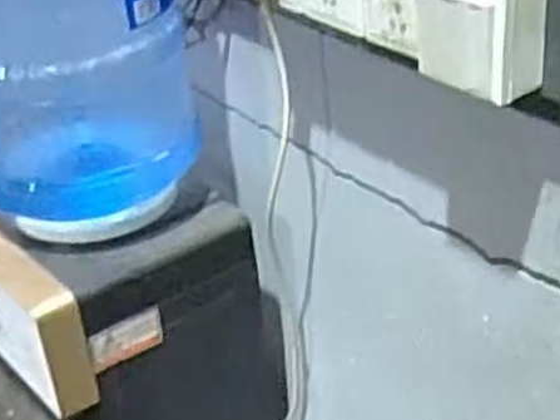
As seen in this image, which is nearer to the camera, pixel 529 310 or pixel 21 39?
pixel 529 310

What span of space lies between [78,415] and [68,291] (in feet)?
0.49

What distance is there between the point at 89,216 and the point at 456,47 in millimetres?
522

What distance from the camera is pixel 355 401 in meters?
1.20

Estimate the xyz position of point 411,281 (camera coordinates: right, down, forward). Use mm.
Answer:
(136, 74, 1006)

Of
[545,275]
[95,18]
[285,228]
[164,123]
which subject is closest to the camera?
[545,275]

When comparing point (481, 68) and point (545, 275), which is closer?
point (481, 68)

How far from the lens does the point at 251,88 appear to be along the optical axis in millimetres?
1184

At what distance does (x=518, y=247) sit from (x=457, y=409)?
0.826ft

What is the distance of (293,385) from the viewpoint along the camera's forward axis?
1.31 meters

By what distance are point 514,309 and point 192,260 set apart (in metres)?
0.38

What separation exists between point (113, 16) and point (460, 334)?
1.512 ft

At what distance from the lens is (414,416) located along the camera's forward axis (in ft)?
3.61

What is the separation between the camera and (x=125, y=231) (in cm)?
113.9

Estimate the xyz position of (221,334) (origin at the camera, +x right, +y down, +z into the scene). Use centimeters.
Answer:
(-6.8, 14.5, 114.3)

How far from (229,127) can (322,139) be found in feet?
0.69

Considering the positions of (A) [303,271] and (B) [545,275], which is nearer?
(B) [545,275]

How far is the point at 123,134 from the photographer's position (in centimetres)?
104.1

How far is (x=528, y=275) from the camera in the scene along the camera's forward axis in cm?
85.2

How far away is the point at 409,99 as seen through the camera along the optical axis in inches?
35.56

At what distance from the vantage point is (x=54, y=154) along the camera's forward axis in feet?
3.38

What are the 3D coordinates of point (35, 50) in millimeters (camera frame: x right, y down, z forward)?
(-234, -153, 960)

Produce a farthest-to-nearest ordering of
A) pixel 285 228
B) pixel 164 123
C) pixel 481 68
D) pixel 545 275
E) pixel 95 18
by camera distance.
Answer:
1. pixel 285 228
2. pixel 164 123
3. pixel 95 18
4. pixel 545 275
5. pixel 481 68
